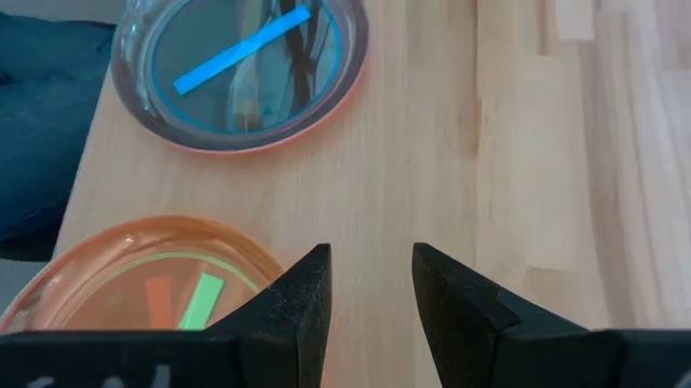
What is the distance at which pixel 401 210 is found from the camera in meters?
0.187

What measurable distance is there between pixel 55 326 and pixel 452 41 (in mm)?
431

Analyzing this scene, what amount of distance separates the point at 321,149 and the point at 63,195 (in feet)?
1.268

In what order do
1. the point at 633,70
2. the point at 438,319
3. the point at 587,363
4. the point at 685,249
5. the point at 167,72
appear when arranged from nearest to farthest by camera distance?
1. the point at 587,363
2. the point at 438,319
3. the point at 167,72
4. the point at 685,249
5. the point at 633,70

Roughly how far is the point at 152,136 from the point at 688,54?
548 millimetres

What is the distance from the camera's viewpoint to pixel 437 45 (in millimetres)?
403

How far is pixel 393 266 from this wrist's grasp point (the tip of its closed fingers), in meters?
0.073

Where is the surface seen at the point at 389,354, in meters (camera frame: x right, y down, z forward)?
(0.022, 0.074, 0.166)

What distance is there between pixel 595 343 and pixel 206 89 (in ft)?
0.739

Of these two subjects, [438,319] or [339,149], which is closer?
[438,319]

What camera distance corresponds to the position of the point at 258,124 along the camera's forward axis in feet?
0.676

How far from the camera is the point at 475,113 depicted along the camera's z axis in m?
0.374

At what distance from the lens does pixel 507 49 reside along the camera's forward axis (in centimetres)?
39.9

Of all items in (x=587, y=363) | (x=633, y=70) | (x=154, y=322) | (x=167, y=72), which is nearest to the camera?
(x=587, y=363)

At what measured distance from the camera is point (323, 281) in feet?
0.268

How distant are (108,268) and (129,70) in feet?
0.387

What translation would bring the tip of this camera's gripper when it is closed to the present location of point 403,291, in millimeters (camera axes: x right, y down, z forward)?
(20, 28, 65)

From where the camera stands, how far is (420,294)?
9.8cm

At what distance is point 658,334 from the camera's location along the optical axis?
0.035 metres

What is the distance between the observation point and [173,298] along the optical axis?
0.175 metres

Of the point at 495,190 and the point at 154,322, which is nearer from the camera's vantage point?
the point at 154,322

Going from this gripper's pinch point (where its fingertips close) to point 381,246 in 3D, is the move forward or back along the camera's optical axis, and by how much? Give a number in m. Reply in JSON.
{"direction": "forward", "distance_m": 0.072}

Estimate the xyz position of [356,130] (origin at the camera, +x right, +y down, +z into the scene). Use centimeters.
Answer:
(0.8, -3.8, 20.2)

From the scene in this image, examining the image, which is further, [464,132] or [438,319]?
[464,132]

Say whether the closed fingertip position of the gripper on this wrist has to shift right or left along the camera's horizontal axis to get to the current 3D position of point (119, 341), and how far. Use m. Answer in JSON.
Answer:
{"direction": "left", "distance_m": 0.033}

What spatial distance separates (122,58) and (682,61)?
1.793 feet

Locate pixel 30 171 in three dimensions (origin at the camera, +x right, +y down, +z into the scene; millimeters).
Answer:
(-356, -29, 398)
